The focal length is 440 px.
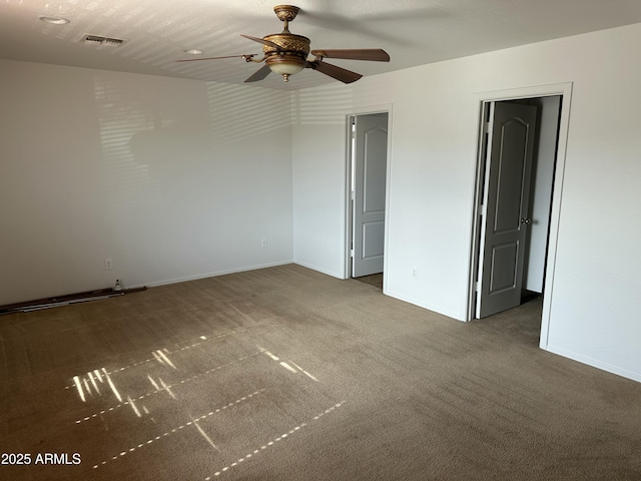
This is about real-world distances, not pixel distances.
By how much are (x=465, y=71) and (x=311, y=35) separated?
5.11 feet

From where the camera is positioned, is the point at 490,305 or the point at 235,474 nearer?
the point at 235,474

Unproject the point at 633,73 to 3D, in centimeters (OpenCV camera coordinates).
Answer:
(211, -112, 296)

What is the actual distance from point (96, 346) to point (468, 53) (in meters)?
4.07

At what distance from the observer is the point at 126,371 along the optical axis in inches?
130

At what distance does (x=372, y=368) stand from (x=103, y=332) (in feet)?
8.13

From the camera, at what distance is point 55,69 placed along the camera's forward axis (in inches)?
178

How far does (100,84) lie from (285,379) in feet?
12.5

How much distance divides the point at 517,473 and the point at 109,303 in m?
4.23

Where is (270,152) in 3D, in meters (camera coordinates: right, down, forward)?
(-0.70, -1.23, 6.17)

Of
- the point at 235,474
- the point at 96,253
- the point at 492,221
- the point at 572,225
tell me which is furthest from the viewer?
the point at 96,253

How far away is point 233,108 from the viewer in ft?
18.8

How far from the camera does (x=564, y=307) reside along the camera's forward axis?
11.6 feet

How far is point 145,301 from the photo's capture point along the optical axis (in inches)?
193

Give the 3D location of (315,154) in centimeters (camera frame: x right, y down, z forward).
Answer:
(-6, -116, 596)

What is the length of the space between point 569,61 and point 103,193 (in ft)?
15.4

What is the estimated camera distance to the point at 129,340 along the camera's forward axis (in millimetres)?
3861

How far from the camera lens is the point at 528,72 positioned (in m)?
3.55

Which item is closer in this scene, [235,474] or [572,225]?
[235,474]

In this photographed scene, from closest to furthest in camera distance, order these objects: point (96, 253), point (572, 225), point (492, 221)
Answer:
point (572, 225)
point (492, 221)
point (96, 253)

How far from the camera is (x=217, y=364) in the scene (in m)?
3.41

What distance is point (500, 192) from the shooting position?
13.9ft

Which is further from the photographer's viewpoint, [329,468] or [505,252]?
[505,252]
